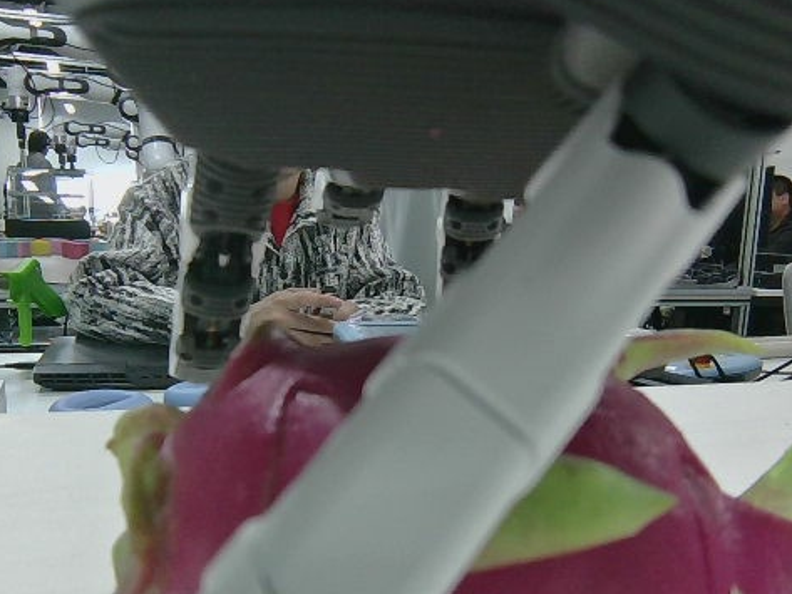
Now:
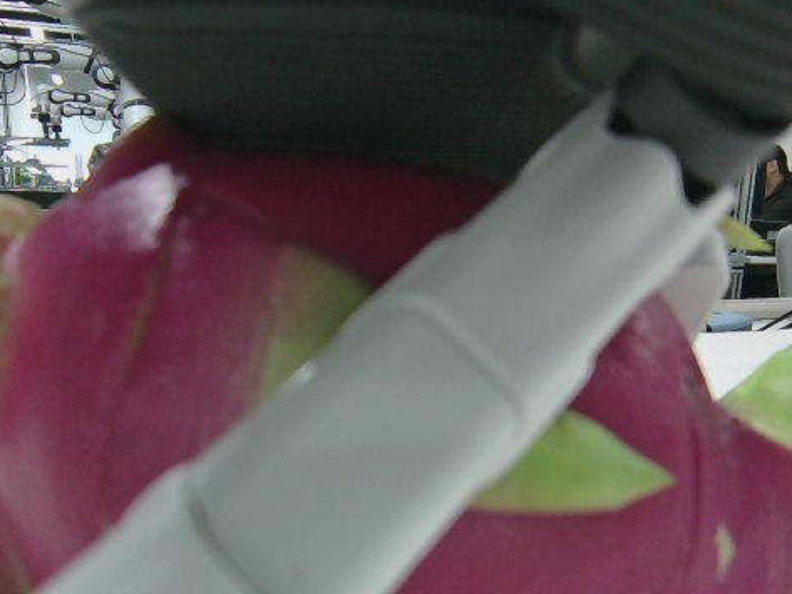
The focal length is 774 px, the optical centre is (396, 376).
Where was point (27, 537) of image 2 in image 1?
out of view
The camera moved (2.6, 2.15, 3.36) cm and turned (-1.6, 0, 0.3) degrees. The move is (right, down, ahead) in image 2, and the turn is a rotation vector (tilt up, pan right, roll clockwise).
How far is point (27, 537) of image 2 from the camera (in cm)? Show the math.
Match in image 1: out of view, so can't triangulate
Estimated depth: about 9.6 cm
